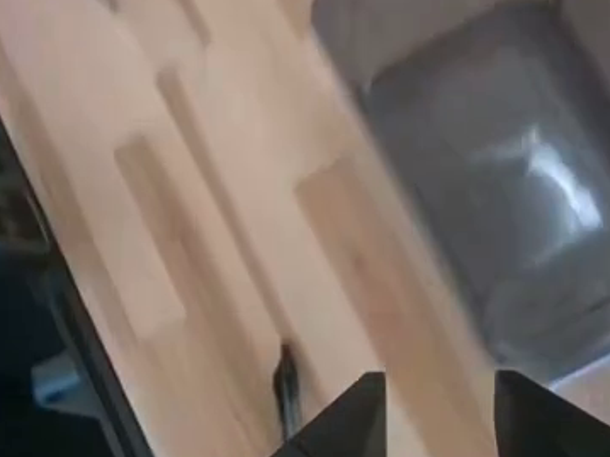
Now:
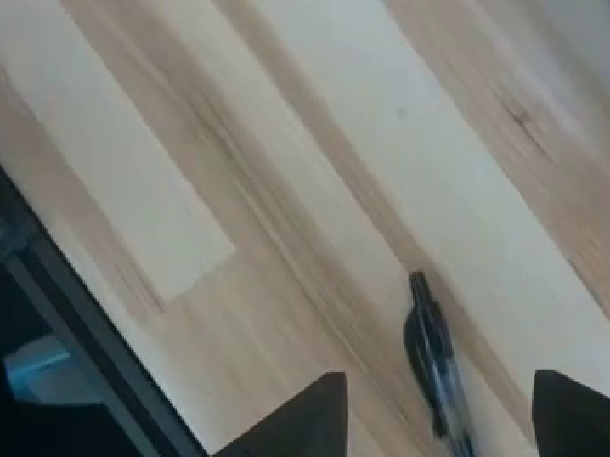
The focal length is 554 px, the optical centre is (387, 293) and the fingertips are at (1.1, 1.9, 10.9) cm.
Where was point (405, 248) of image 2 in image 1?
[281, 326]
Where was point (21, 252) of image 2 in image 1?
[57, 295]
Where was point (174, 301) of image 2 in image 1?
[144, 341]
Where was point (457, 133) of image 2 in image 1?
[320, 263]
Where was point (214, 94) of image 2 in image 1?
[188, 218]
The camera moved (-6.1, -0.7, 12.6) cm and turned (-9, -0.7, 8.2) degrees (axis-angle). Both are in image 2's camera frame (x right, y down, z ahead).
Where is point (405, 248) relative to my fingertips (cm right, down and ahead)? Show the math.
Same point in image 1: (281, 326)
Lens distortion: small
Without the rotation = (281, 326) rotated by (9, 0.7, -8.2) degrees = (287, 253)
Shift in x = 287 - 405 = -118 px
Pixels from centre = 287 - 387 = -100 px
Depth = (focal length × move right - pixels from centre × move ahead) / shift = (554 × (-6.1) - (-100) × 12.6) / (-118) = (-3379.4 - (-1260)) / (-118) = -2119.4 / (-118) = 18.0 cm
Right of the camera = (x - centre x) × depth / focal length = (405 - 387) × 18.0 / 554 = 0.6 cm
Down from the camera = (y - centre y) × depth / focal length = (248 - 293) × 18.0 / 554 = -1.5 cm
Offset = (right, down, depth) - fingertips = (0.6, -1.5, 18.0) - (1.1, 1.9, 10.9) = (-0.5, -3.4, 7.1) cm
Is that point where the fingertips would close? no
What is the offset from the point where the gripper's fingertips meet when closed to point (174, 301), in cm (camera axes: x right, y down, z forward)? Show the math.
Same point in image 1: (144, 341)
Lens distortion: small, but the shift is too small to rely on once the turn is undone
Depth ≈ 19.3 cm
Right of the camera = (x - centre x) × depth / focal length = (174 - 387) × 19.3 / 554 = -7.4 cm
Down from the camera = (y - centre y) × depth / focal length = (301 - 293) × 19.3 / 554 = 0.3 cm
Offset = (right, down, depth) - fingertips = (-7.4, 0.3, 19.3) - (1.1, 1.9, 10.9) = (-8.5, -1.6, 8.4) cm
Is that point where the fingertips would close? no
